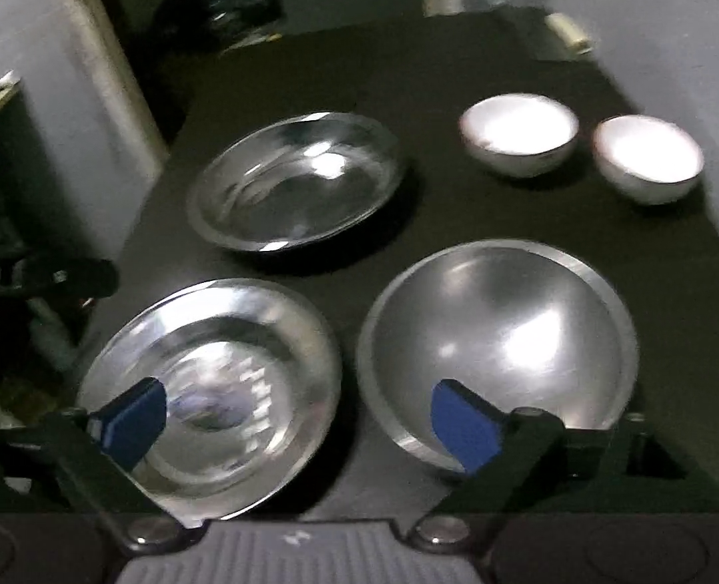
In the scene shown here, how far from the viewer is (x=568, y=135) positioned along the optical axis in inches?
13.36

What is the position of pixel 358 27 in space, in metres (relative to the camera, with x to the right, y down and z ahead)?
(0.007, -0.374, 0.635)

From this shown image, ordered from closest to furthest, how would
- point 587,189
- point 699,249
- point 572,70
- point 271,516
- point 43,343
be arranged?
point 271,516 < point 699,249 < point 587,189 < point 572,70 < point 43,343

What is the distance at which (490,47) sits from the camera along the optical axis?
20.97 inches

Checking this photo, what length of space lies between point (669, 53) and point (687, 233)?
162 millimetres

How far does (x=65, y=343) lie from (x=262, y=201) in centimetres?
117.1

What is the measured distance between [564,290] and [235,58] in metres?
0.585

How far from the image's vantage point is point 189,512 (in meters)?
0.221

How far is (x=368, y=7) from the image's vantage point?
1181 mm

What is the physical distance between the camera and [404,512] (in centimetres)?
22.5

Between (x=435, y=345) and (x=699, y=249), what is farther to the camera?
(x=699, y=249)

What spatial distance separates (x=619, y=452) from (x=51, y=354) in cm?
146.7

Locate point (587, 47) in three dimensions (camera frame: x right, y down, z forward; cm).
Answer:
(28.2, -28.3, 49.4)

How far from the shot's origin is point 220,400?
281mm

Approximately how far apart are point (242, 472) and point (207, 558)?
8.33 inches

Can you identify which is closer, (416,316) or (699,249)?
(416,316)

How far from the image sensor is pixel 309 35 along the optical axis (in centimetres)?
64.1

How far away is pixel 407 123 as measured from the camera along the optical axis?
0.445 metres

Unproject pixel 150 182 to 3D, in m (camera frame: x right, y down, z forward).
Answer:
(-0.527, -0.276, 1.155)

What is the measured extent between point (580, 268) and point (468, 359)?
7.6 centimetres

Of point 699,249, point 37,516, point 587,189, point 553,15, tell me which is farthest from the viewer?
point 553,15

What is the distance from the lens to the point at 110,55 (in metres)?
0.909

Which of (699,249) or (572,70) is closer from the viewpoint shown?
(699,249)
